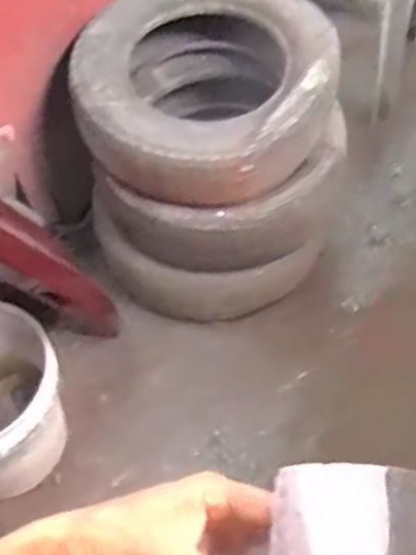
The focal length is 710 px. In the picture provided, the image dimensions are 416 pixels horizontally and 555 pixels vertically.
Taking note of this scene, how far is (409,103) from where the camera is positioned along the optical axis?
6.198 ft

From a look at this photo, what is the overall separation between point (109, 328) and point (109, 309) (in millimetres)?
64

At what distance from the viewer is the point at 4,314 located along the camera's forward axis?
1403 millimetres

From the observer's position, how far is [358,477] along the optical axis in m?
0.351

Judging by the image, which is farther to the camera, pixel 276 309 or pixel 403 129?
pixel 403 129

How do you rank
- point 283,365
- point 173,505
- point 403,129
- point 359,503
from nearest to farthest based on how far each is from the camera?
point 359,503, point 173,505, point 283,365, point 403,129

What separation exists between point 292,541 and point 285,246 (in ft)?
3.630

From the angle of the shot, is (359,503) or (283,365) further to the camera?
(283,365)

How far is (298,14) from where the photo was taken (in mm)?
1398

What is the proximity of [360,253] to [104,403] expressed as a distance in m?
0.663

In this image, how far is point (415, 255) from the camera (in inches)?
64.46

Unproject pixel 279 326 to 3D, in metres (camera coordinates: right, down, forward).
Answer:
(0.162, 0.107, 1.578)

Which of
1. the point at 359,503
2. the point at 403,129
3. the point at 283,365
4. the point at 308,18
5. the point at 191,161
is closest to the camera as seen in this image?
the point at 359,503

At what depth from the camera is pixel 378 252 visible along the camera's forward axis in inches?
64.10

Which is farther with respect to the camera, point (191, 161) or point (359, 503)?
point (191, 161)

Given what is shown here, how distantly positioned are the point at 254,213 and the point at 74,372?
1.784 ft

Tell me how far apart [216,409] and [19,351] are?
43.5 cm

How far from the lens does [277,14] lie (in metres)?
1.422

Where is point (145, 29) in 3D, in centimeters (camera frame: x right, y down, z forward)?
(-12.6, -50.9, 143.1)

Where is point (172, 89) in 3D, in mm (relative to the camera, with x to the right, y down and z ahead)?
(-77, -428, 1586)

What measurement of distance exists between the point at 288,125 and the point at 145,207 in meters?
0.312

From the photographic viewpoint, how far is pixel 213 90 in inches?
64.04

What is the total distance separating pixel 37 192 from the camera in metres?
1.529
